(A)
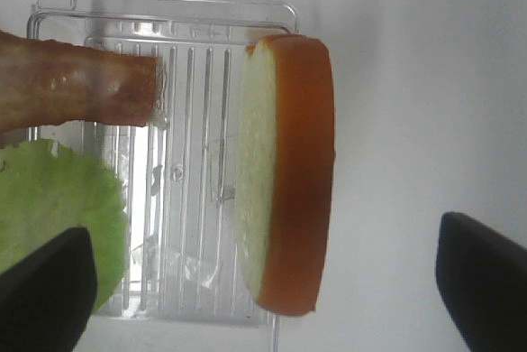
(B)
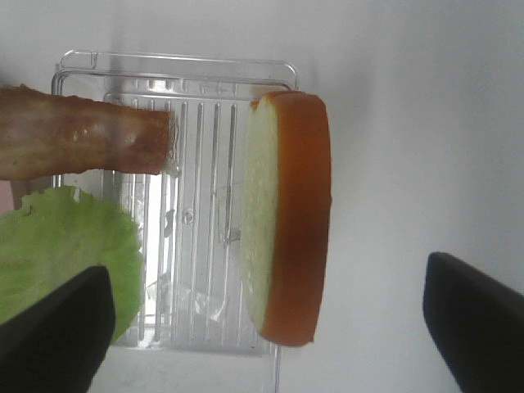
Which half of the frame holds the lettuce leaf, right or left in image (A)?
Left
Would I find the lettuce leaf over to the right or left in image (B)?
Left
